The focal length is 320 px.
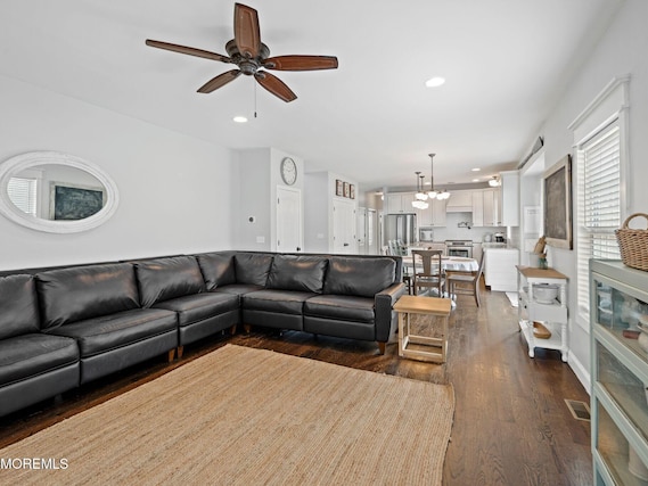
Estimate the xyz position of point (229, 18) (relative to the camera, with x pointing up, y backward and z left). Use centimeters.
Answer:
(143, -204, 60)

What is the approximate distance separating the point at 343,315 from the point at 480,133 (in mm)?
3251

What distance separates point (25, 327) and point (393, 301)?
3134mm

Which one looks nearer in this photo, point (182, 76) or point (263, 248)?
point (182, 76)

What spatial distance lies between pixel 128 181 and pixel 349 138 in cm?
295

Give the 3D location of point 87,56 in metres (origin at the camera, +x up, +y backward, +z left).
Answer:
(1.45, -2.46, 1.84)

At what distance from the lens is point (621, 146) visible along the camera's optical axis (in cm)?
199

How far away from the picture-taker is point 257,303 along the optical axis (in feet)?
12.3

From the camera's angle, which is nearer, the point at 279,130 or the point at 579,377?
the point at 579,377

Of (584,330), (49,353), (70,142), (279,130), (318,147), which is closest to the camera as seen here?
(49,353)

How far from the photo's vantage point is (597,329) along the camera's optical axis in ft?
5.00

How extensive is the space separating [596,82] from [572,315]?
194cm

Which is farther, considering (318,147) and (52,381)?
(318,147)

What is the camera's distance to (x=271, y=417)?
2.12 metres

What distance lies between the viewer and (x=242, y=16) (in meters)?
1.70

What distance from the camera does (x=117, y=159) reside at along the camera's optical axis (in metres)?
3.71

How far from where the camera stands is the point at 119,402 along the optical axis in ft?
7.51

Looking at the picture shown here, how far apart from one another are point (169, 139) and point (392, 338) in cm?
385

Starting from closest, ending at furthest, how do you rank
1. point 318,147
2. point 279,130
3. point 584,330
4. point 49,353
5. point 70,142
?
point 49,353 < point 584,330 < point 70,142 < point 279,130 < point 318,147

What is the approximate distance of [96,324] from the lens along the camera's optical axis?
260 cm

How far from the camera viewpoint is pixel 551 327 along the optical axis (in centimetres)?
365

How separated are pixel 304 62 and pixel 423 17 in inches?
31.0

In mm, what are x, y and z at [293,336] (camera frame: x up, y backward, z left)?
(-1120, -3843, 372)
